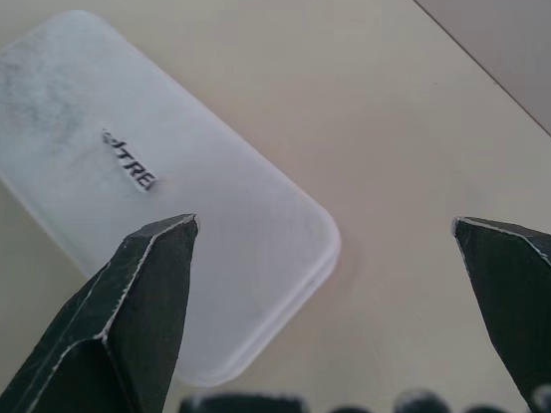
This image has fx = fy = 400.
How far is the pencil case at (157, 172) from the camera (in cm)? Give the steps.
Physical size ≈ 9.8 cm
Endpoints: (72, 257), (215, 115)
Size in the image = √((215 - 72)² + (257 - 115)²) = 202 px
Depth = focal length × physical size / size in the image = 400 × 9.8 / 202 = 19.4 cm
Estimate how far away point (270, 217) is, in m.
0.19
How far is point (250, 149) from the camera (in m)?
0.20
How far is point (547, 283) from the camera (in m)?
0.07
